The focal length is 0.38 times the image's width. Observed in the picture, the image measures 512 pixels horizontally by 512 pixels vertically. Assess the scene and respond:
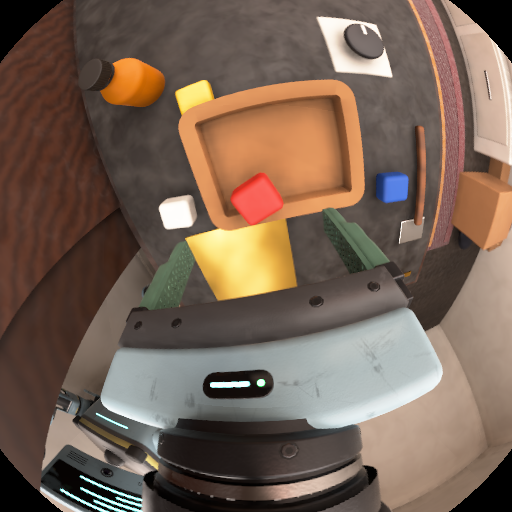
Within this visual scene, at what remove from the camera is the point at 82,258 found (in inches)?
8.20

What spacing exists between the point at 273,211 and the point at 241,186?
0.051 meters

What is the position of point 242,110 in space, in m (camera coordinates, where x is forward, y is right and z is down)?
(0.209, -0.018, -0.197)

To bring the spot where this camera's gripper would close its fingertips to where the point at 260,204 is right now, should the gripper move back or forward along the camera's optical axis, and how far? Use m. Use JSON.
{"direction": "forward", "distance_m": 0.076}

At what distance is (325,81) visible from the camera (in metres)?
0.164

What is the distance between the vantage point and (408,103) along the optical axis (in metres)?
0.181

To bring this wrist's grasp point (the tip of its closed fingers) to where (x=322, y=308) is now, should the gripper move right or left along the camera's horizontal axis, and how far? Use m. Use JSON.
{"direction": "right", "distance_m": 0.022}

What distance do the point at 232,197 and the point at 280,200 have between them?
58mm

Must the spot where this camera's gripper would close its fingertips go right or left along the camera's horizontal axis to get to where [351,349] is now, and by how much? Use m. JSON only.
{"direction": "right", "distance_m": 0.026}

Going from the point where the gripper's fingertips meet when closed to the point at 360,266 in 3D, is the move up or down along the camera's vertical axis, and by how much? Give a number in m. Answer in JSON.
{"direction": "down", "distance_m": 0.022}

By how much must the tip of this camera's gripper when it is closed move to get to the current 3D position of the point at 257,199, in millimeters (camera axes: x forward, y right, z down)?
(72, 3, -51)

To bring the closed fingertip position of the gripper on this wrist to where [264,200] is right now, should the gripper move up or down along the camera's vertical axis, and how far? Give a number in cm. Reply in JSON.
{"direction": "up", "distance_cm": 5.0}

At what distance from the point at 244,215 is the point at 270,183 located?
51mm

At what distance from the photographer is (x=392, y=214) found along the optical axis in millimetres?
310

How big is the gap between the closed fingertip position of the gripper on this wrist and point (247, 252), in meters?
0.201

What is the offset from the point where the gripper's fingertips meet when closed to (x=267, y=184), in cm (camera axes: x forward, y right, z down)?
(6.2, 1.5, -6.6)

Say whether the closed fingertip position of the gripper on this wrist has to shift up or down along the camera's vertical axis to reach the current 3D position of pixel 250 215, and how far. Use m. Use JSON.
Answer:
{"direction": "up", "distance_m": 0.033}

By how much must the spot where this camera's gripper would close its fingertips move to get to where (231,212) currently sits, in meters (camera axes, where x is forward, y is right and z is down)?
(0.141, -0.037, -0.051)

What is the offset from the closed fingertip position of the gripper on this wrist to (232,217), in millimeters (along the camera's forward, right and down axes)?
(128, -33, -40)

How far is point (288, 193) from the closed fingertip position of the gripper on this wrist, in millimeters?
168
